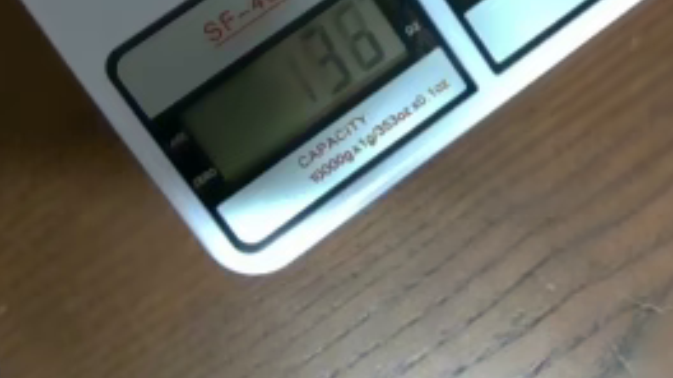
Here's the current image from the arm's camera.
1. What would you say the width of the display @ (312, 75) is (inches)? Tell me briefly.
The width of the display @ (312, 75) is 0.8 inches.
